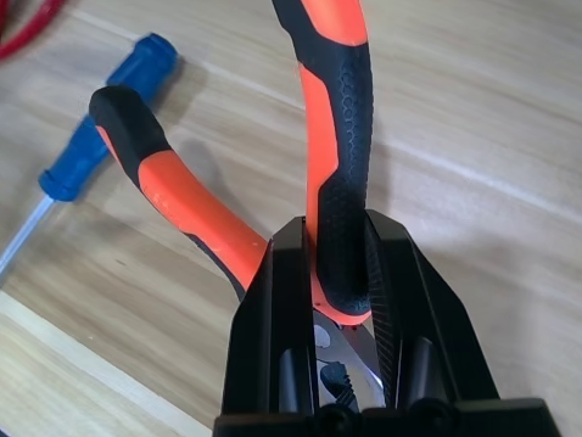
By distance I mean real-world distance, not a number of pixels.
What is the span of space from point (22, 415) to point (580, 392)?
0.798 ft

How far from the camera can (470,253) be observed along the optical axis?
7.58 inches

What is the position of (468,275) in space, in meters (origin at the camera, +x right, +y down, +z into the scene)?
(0.072, 0.023, 0.192)

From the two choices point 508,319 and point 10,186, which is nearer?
point 508,319

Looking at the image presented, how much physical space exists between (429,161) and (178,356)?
141mm

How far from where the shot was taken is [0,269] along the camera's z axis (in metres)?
0.249

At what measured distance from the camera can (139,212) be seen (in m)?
0.235

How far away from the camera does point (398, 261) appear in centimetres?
10.5

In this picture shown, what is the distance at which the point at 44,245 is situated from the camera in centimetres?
24.5

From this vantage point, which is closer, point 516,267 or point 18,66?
point 516,267

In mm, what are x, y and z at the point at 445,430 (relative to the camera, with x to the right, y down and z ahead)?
(20, 28, 63)

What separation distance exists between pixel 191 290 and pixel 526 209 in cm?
14.8

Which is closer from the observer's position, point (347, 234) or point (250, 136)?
point (347, 234)

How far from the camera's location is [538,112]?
189 mm

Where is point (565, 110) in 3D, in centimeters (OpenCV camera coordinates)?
(11.0, -4.4, 18.6)

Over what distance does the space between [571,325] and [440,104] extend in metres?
0.102

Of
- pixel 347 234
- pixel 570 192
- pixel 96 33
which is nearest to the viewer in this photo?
pixel 347 234

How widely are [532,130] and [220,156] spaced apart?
137 millimetres

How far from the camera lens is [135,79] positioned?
0.225 metres

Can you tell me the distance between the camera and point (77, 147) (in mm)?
230

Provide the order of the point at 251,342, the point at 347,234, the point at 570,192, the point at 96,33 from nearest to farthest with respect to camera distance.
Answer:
the point at 251,342
the point at 347,234
the point at 570,192
the point at 96,33

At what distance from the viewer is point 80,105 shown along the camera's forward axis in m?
0.253

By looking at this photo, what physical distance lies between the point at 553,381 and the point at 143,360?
0.173 metres
